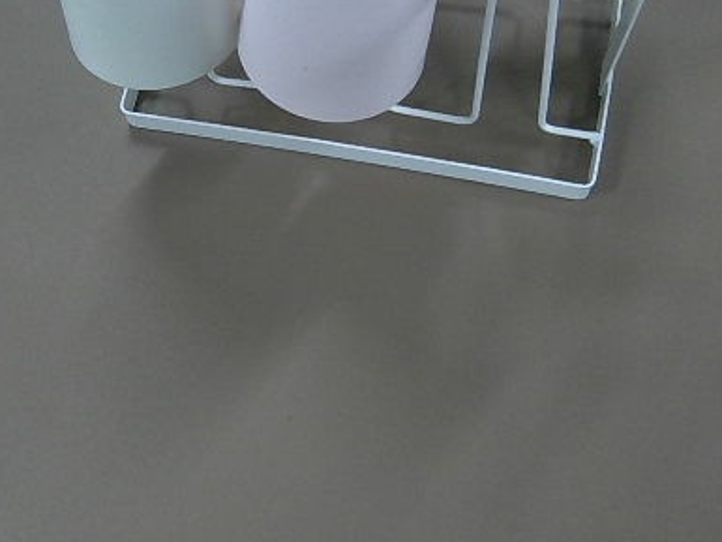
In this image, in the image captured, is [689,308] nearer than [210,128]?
Yes

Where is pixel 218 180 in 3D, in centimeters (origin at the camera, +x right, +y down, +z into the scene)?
(-6.9, -4.4, 42.0)

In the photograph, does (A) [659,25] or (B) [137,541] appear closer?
(B) [137,541]

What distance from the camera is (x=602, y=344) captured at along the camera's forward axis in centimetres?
39.0

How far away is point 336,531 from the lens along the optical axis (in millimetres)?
370

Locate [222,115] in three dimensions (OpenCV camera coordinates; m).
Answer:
(-0.069, -0.078, 0.430)

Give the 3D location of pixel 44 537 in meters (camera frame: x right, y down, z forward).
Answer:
(-0.138, 0.116, 0.371)

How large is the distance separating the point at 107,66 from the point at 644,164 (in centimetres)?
24.5

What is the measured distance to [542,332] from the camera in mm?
392

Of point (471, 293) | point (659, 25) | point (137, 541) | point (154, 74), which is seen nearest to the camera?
point (154, 74)

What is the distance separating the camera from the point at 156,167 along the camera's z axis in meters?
0.423

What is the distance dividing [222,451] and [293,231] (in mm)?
106

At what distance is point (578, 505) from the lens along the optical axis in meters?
0.370

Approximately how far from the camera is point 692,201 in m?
0.408

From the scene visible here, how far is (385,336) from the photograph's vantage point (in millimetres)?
394

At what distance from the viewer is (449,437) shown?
0.380 meters

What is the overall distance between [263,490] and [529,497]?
11.1cm

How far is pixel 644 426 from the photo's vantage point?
379 mm

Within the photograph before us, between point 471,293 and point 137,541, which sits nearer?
point 137,541

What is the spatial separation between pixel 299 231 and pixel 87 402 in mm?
125

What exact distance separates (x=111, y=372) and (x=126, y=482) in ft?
0.165

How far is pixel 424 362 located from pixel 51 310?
176 millimetres

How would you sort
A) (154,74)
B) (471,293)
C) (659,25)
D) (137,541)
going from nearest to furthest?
(154,74)
(137,541)
(471,293)
(659,25)
